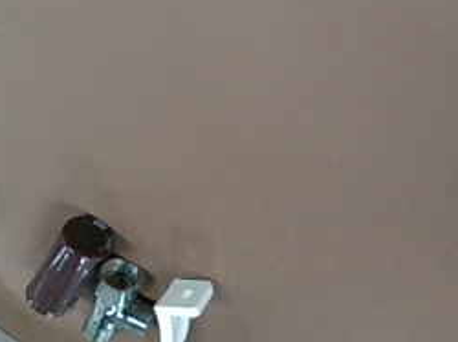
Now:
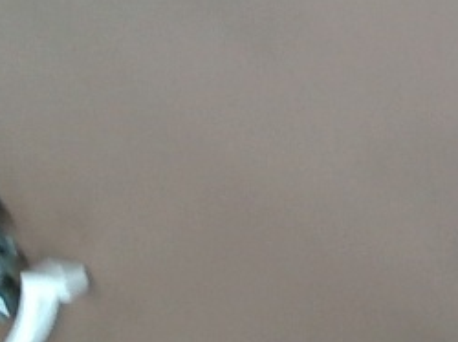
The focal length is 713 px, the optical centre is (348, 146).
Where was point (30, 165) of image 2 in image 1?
[132, 193]
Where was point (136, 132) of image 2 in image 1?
[231, 148]
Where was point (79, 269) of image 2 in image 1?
[205, 284]
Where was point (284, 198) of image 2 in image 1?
[404, 194]
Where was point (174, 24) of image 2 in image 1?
[245, 30]
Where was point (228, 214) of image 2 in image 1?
[345, 217]
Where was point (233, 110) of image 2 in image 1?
[330, 113]
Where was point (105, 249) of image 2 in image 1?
[227, 262]
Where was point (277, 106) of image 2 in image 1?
[379, 102]
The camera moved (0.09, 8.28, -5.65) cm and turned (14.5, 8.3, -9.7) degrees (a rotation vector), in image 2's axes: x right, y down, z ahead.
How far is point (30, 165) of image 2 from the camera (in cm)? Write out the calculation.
In image 1: (132, 193)
Lens distortion: small
With the camera's turn undone = (132, 193) rotated by (-14.5, -8.3, 9.7) degrees = (-22, 338)
Parallax in y = 338 - 165 = 173 px
Pixels from centre = 338 - 146 = 192 px
Depth = (focal length · move down - pixels from centre · move ahead) / parallax = (713 · 8.28 - 192 · (-5.65)) / 173 = (5903.64 - (-1084.8)) / 173 = 6988.44 / 173 = 40.4 cm
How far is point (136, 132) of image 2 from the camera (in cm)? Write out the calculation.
In image 1: (231, 148)
Lens distortion: small
With the camera's turn undone = (231, 148) rotated by (-14.5, -8.3, 9.7) degrees = (102, 305)
Parallax in y = 305 - 132 = 173 px
Pixels from centre = 305 - 146 = 159 px
Depth = (focal length · move down - pixels from centre · move ahead) / parallax = (713 · 8.28 - 159 · (-5.65)) / 173 = (5903.64 - (-898.35)) / 173 = 6801.99 / 173 = 39.3 cm
